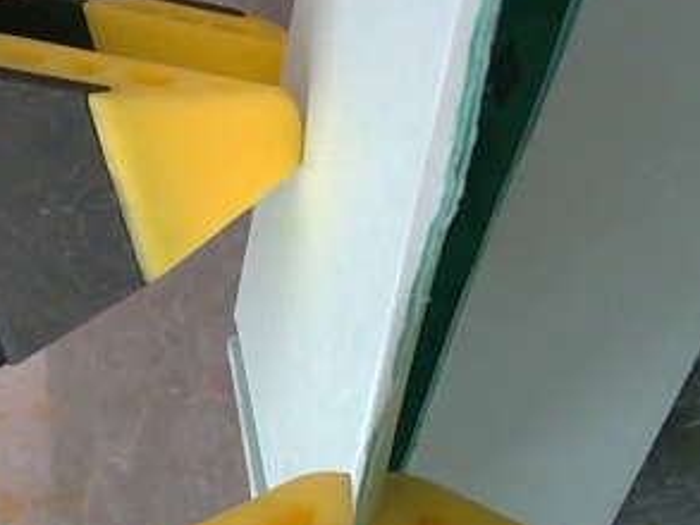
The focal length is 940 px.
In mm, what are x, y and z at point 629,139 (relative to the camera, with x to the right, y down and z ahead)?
(32, -14, 107)

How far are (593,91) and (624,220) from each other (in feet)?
0.066

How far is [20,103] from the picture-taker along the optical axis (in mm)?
157

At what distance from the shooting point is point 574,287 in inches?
4.60

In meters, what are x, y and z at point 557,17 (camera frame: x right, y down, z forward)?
(0.022, -0.026, 0.096)

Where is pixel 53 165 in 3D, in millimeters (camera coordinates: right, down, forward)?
(-51, -17, 161)

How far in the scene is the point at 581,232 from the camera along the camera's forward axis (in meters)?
0.113

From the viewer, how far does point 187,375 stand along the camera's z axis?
39.6 cm

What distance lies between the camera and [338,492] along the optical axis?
88mm

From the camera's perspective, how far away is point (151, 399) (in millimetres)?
446

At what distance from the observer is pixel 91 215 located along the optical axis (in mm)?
164

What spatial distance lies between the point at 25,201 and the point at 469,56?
4.29 inches

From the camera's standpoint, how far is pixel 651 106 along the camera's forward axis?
10.5cm

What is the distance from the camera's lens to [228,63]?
0.208 m

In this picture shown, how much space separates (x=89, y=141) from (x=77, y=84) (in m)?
0.010

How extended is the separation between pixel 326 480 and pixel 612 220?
0.159 feet
